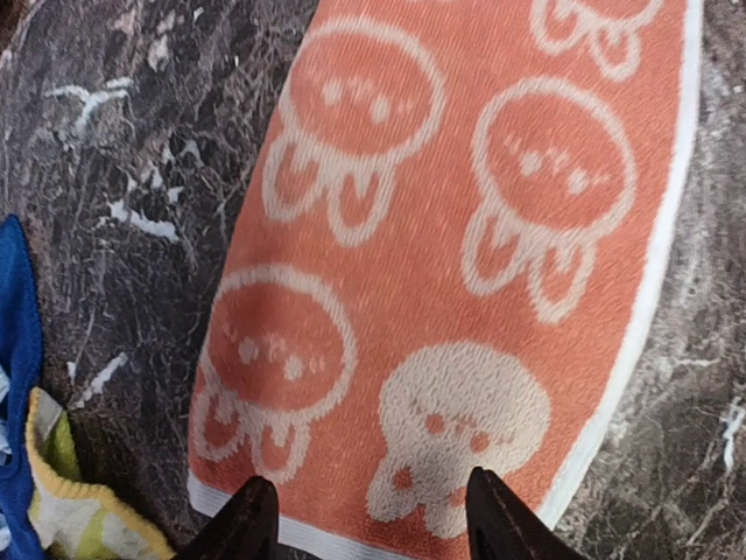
Q1. To move the yellow towel at (82, 522) closer to the middle of the picture, which way would it have to go, left or right?
A1. Right.

Q2. Would nudging the camera leftward bring the yellow towel at (82, 522) closer to the middle of the view?
A2. Yes.

